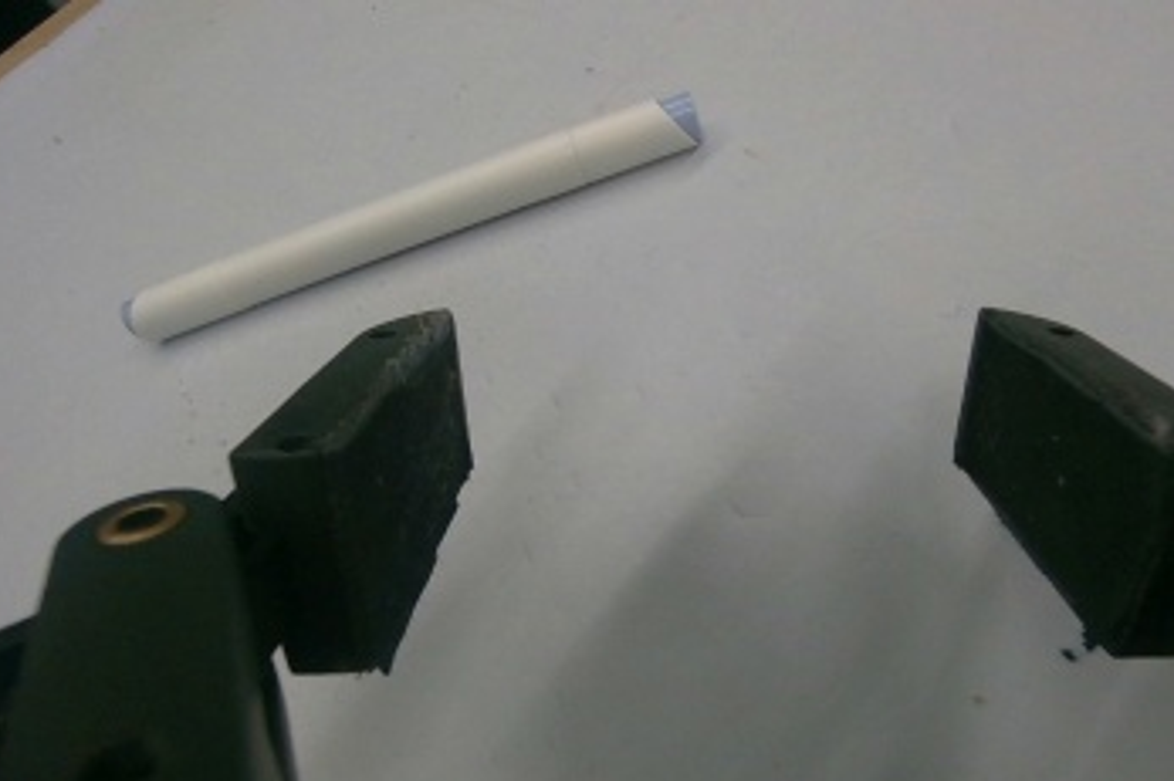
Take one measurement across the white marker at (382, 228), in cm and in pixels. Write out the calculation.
True size ≈ 14.4 cm
Opposite edges: (127, 321), (696, 114)
Size in pixels = √((696 - 127)² + (321 - 114)²) = 605 px
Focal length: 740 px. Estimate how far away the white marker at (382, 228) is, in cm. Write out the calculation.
Depth = focal length × true size / size in pixels = 740 × 14.4 / 605 = 17.6 cm
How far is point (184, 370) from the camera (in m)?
0.176
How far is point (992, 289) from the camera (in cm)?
12.9
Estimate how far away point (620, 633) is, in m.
0.116
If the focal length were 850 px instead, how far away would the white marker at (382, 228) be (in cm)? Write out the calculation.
Depth = focal length × true size / size in pixels = 850 × 14.4 / 605 = 20.2 cm
